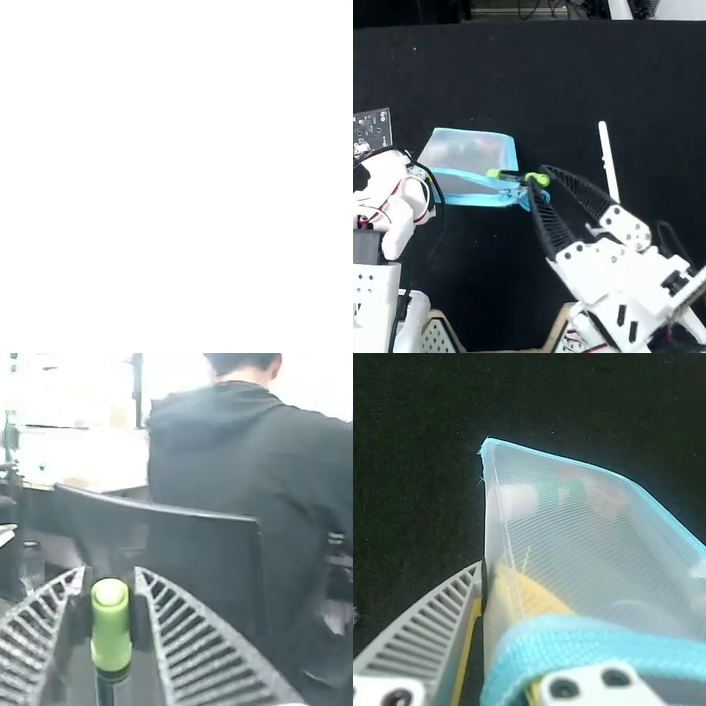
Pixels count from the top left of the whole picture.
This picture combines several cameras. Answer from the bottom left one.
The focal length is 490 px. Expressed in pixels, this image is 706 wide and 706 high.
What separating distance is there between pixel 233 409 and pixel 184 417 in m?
0.086

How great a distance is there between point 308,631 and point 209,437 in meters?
0.355

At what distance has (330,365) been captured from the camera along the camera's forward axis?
1972 mm

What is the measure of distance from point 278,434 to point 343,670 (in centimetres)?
38.3

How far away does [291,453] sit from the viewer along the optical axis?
77.0cm

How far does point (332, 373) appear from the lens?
1972 mm

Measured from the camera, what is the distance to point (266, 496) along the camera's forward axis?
0.781m

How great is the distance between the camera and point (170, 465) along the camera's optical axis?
88.8 centimetres

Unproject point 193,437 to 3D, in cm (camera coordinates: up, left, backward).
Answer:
(15.9, -2.9, -84.7)

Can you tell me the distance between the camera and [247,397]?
2.784ft

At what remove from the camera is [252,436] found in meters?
0.799

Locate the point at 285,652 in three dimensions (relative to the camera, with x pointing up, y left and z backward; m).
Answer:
(-0.193, -0.172, -0.819)

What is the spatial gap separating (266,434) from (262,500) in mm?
107

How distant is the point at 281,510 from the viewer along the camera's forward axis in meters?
0.780
